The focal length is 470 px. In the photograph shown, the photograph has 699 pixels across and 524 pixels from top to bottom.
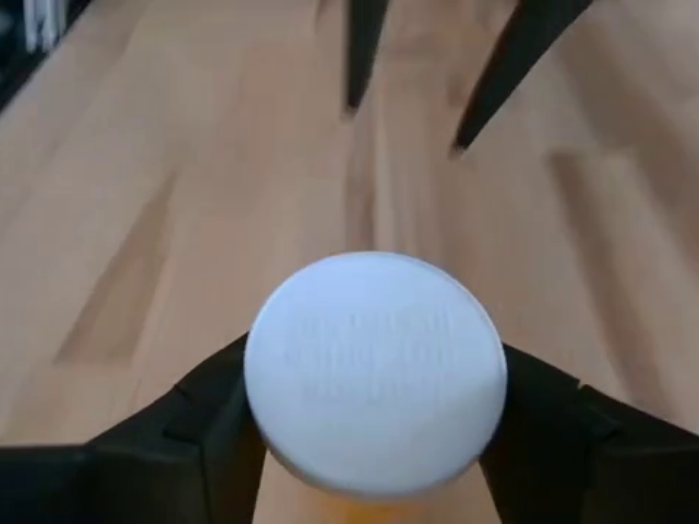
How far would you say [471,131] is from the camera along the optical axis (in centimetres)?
15.7

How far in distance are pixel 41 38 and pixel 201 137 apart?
0.180 m

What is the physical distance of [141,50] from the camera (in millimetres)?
326

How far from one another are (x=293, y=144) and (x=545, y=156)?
0.434ft

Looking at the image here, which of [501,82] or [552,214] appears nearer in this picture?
[501,82]

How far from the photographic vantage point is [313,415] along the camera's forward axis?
0.077 metres

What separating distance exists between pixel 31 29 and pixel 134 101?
0.420 ft

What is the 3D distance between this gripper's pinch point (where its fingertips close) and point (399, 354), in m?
0.027

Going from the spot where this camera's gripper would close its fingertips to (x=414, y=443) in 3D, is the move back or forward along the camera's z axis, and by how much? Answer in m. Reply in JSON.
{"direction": "back", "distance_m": 0.033}

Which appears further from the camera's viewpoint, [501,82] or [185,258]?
[185,258]

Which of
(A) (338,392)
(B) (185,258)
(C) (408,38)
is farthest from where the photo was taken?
(C) (408,38)

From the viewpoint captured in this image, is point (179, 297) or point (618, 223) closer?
point (179, 297)

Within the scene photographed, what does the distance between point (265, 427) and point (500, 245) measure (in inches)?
6.35

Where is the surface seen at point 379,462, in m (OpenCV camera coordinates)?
(0.005, 0.032, 0.075)

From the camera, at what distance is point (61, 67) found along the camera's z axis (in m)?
0.313

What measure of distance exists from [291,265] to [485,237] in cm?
8.7

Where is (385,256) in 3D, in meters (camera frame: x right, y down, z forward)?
(0.007, -0.001, 0.095)

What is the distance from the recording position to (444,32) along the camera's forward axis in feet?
1.091

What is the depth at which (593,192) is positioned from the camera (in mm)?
232

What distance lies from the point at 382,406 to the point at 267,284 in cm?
12.7

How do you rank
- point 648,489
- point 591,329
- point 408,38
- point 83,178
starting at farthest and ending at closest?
1. point 408,38
2. point 83,178
3. point 591,329
4. point 648,489

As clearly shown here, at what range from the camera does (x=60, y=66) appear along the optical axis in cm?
31.4

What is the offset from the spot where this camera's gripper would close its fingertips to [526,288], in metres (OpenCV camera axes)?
(0.067, -0.008, 0.088)

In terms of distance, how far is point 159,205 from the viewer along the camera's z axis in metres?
0.228

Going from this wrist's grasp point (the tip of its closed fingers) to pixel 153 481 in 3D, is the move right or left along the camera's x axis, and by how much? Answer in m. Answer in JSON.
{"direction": "left", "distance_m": 0.025}

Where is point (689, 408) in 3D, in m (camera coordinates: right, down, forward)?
(0.116, 0.050, 0.166)

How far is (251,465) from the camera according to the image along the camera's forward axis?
0.083m
